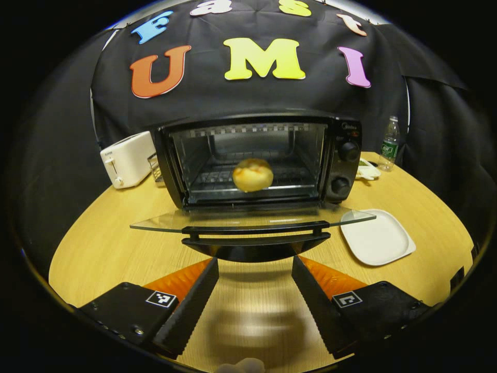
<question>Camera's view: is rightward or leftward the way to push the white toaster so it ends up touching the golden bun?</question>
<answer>rightward</answer>
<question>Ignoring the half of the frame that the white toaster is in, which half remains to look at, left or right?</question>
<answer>right</answer>
